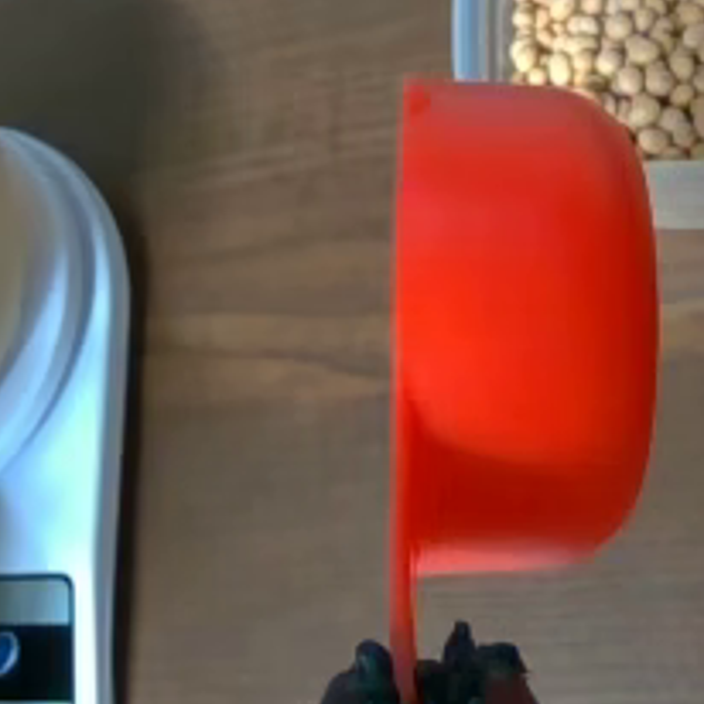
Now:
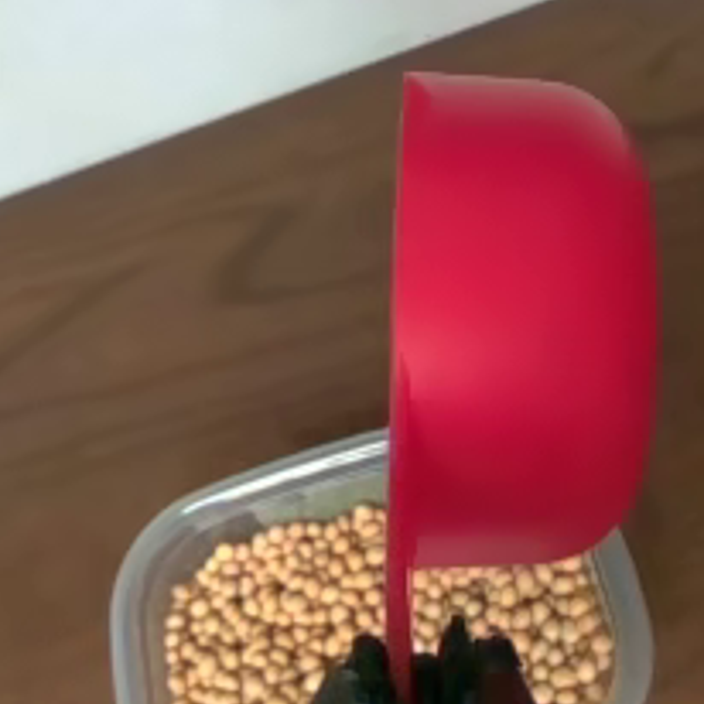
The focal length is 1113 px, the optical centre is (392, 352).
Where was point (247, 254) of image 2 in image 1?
out of view
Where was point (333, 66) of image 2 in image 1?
out of view
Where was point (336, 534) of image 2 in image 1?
out of view
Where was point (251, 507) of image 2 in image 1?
out of view
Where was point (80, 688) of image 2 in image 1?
[397, 73]
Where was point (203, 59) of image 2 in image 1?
out of view
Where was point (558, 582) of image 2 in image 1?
out of view
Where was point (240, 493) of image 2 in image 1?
out of view
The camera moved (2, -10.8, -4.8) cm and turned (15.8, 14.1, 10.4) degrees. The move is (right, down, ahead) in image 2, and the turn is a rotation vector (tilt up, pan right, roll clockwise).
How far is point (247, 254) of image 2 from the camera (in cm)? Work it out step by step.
Match in image 1: out of view, so can't triangulate
Depth by eye: about 49.3 cm
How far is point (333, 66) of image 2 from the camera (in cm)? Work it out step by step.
Match in image 1: out of view, so can't triangulate
Depth by eye: about 52.3 cm
